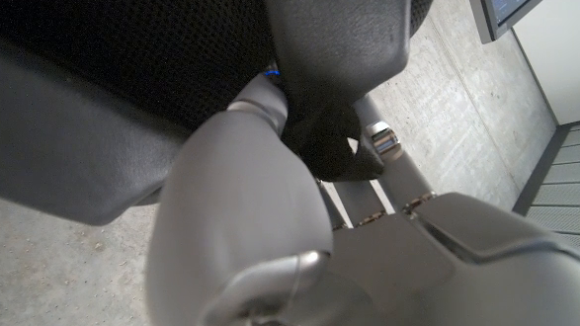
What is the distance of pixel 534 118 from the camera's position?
155.4 cm

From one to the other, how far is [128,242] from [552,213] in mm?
2023

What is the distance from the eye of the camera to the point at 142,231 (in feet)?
2.297

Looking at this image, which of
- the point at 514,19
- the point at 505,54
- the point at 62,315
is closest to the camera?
the point at 514,19

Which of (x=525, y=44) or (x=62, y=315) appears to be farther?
(x=525, y=44)

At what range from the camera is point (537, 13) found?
1.471 metres

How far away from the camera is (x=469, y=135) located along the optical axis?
1297mm

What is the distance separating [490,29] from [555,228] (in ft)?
4.365

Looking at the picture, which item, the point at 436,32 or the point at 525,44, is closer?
the point at 436,32

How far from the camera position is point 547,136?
158.7 centimetres

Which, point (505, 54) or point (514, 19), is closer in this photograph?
point (514, 19)

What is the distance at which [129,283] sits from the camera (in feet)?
2.198

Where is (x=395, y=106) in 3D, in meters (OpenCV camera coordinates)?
(0.546, -0.266, 1.133)

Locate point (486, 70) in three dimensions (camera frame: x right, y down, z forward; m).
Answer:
(1.282, -0.550, 1.430)

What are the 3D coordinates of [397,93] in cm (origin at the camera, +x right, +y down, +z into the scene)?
(56.3, -33.1, 114.9)

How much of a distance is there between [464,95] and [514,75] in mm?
576

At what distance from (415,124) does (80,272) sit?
4.792 feet

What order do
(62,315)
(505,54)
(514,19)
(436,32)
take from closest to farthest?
1. (514,19)
2. (62,315)
3. (436,32)
4. (505,54)

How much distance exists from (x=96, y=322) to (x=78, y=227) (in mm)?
260

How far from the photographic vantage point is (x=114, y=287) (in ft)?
2.151

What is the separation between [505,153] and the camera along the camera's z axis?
1.396 metres

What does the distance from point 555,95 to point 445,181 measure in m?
1.284

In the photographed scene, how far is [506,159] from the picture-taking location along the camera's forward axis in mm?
1392
